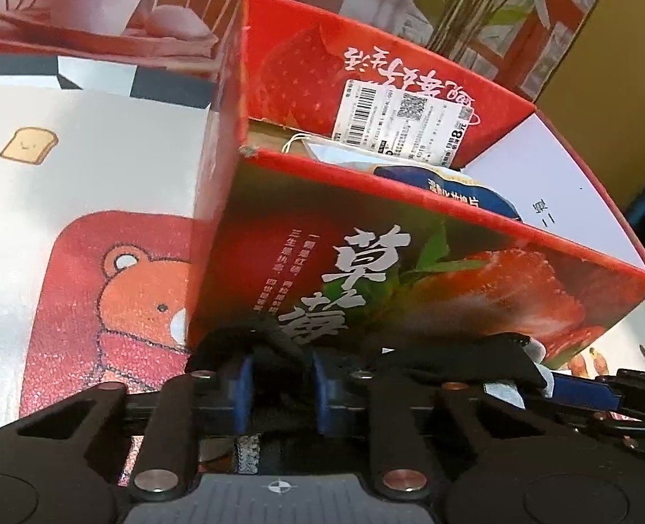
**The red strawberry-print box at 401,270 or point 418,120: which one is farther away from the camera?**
point 418,120

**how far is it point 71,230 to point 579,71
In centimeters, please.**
about 79.1 cm

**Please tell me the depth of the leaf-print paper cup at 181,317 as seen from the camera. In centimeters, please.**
no leaf-print paper cup in view

